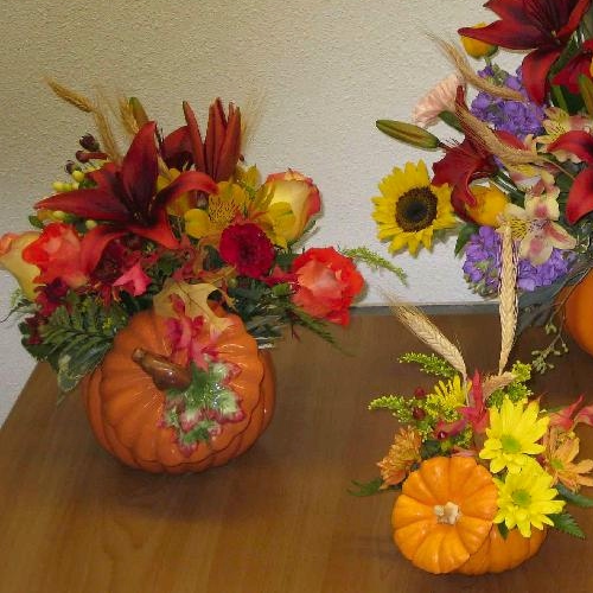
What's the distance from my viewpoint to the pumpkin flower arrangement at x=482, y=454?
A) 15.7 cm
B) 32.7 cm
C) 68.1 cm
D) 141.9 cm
D
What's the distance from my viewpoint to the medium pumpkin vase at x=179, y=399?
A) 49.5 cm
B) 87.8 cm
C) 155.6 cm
C
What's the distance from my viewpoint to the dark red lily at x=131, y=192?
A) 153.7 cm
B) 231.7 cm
A
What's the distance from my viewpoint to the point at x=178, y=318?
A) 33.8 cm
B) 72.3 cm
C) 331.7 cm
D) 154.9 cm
D
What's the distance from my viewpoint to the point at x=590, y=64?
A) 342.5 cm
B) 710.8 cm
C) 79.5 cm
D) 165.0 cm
D
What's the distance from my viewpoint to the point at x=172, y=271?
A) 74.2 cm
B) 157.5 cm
B
